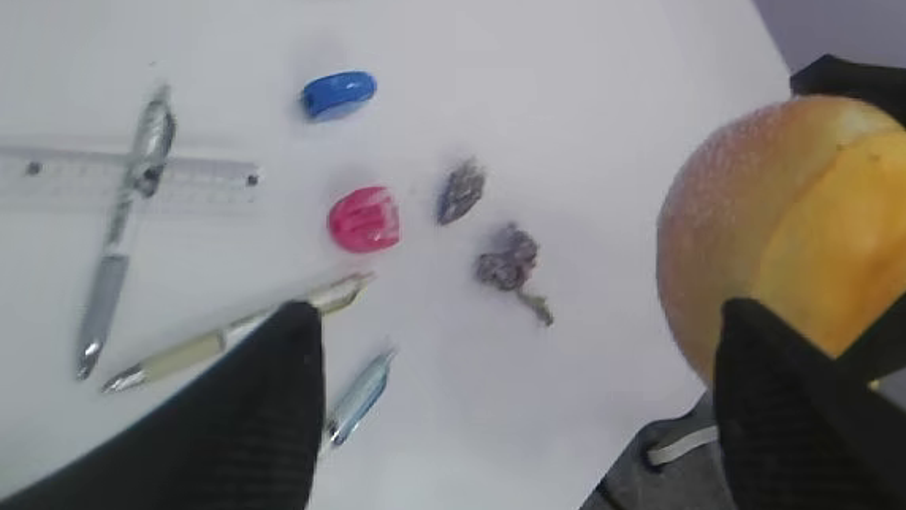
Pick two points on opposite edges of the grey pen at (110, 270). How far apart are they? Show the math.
Real size ≈ 14.8 cm
Edge pixels: (77, 374), (169, 92)
Size in pixels = √((169 - 77)² + (374 - 92)²) = 297 px
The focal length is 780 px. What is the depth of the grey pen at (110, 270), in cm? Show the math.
Depth = focal length × real size / size in pixels = 780 × 14.8 / 297 = 38.9 cm
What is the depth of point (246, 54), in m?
0.458
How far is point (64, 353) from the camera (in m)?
0.355
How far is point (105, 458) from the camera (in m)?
0.077
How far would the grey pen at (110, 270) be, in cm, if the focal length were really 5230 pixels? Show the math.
Depth = focal length × real size / size in pixels = 5230 × 14.8 / 297 = 260.6 cm
